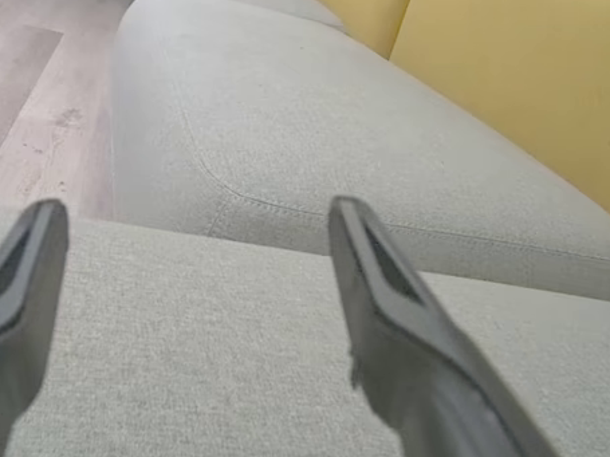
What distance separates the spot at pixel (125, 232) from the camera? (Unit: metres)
About 0.403 metres
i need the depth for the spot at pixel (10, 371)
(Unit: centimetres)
About 7.6 centimetres
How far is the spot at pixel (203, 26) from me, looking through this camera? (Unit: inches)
About 43.5 inches
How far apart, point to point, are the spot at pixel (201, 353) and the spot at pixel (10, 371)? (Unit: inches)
About 9.1 inches
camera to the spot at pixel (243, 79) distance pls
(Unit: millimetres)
About 852 millimetres
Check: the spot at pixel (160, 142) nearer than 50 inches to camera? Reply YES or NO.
YES
